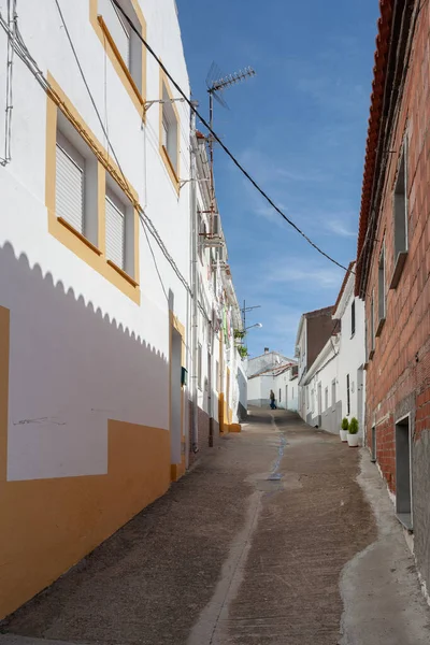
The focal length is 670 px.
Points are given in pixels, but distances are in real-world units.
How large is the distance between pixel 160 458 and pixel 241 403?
3056 cm

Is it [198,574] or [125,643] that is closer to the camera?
[125,643]

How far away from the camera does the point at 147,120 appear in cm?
983

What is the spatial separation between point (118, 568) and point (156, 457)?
3318 millimetres

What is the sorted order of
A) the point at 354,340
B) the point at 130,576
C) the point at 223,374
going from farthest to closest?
1. the point at 223,374
2. the point at 354,340
3. the point at 130,576

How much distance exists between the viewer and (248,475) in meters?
12.2

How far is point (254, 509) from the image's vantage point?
9453 millimetres

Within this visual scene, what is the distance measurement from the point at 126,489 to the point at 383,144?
527 centimetres

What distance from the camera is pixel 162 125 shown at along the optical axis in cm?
1140

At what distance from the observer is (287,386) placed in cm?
5469

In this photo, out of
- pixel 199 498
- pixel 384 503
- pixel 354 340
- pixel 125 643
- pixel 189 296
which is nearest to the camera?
pixel 125 643

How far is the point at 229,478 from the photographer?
11.8 m

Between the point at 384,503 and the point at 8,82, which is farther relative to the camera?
the point at 384,503

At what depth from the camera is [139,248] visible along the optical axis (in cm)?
922

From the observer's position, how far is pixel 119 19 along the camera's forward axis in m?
8.80

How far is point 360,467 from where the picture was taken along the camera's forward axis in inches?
455

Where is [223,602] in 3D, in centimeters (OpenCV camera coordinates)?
(7, 240, 577)

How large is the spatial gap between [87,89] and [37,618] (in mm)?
5133

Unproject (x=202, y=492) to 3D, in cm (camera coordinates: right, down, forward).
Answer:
(-19, 263, 1038)

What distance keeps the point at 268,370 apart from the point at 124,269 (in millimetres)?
59212

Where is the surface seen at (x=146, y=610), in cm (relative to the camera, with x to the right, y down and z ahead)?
(-57, 238, 557)

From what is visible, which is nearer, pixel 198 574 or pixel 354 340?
pixel 198 574

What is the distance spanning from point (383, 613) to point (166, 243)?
742cm
